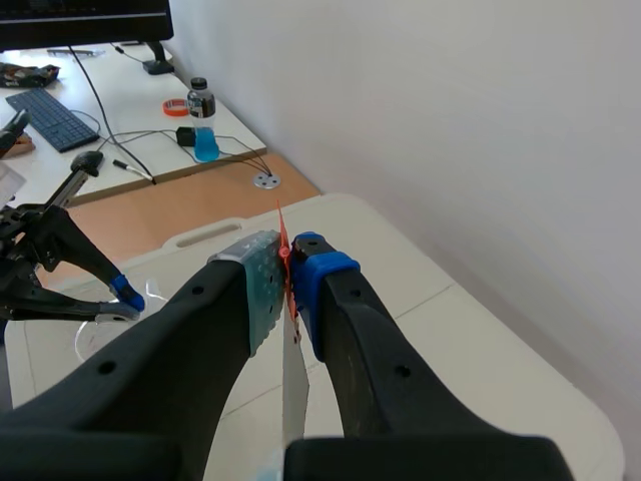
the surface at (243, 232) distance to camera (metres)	0.611
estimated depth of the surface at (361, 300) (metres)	0.089
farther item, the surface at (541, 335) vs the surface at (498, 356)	surface at (541, 335)
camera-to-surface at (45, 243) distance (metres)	0.282
